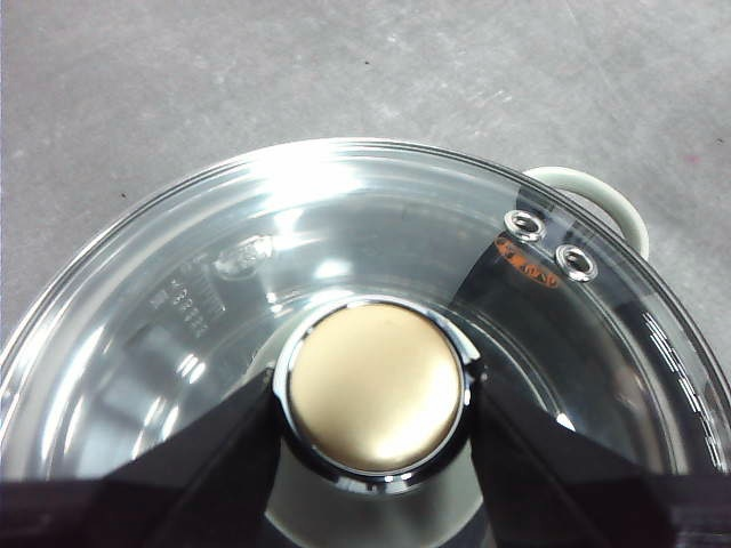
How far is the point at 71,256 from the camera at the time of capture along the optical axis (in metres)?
0.350

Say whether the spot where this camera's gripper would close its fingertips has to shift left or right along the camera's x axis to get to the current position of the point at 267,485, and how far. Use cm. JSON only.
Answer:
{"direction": "left", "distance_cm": 2.2}

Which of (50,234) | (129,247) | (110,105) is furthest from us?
(110,105)

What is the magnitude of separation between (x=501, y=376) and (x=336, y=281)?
8.5cm

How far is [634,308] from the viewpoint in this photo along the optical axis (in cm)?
19.8

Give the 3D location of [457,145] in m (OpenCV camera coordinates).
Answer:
(0.065, -0.101, 0.407)

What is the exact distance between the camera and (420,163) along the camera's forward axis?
226 millimetres

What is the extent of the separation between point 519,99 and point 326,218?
287mm

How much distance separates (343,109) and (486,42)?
155 millimetres

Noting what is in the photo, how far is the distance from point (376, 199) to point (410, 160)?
0.024 meters

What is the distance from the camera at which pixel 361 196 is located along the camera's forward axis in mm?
222

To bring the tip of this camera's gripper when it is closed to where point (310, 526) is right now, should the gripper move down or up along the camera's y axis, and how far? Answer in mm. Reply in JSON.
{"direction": "down", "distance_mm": 28}

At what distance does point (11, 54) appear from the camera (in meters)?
0.437

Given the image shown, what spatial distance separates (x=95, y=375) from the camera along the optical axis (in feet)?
0.613

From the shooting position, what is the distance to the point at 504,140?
0.414 m

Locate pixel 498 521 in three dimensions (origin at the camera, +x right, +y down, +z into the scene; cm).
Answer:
(2.5, 4.9, 10.3)

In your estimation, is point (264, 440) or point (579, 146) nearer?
point (264, 440)

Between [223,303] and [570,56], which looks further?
[570,56]

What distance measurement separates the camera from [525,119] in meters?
0.427

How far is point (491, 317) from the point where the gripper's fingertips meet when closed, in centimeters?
11.1

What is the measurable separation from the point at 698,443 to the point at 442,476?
117mm

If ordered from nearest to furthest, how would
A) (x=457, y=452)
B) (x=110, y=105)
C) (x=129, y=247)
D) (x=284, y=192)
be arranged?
(x=457, y=452) → (x=129, y=247) → (x=284, y=192) → (x=110, y=105)

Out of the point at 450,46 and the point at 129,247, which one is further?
the point at 450,46

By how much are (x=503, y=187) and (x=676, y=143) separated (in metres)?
0.286

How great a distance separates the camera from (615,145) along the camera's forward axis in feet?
1.374

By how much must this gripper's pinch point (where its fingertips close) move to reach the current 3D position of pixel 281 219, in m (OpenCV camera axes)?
(-0.039, -0.050, 0.085)

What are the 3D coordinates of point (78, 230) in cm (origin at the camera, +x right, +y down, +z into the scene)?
(-20.4, -3.1, 36.0)
